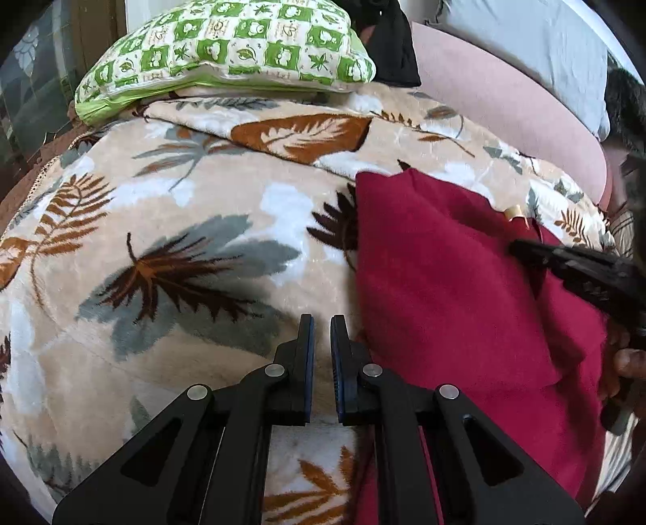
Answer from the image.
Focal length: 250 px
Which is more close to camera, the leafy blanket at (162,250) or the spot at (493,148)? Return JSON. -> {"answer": "leafy blanket at (162,250)"}
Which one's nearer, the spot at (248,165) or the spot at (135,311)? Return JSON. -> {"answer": "spot at (135,311)"}
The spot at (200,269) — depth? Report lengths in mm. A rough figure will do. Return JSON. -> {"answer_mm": 155}
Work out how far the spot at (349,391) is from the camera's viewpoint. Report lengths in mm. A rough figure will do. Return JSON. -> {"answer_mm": 69}
